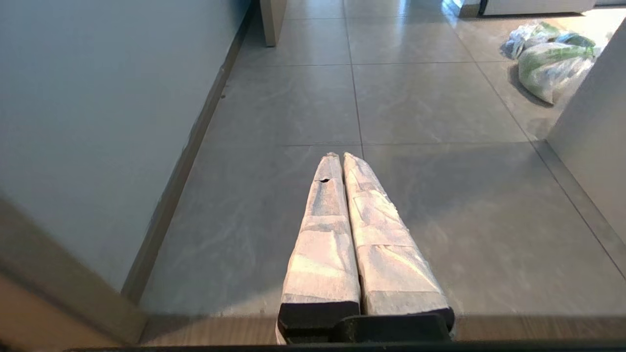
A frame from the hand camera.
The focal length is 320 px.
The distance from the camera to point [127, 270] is 741 mm.
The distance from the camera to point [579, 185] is 979 mm.
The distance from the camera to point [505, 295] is 752 mm.
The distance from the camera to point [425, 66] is 1519 mm.
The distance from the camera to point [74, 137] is 583 mm.
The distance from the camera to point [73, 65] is 581 mm.
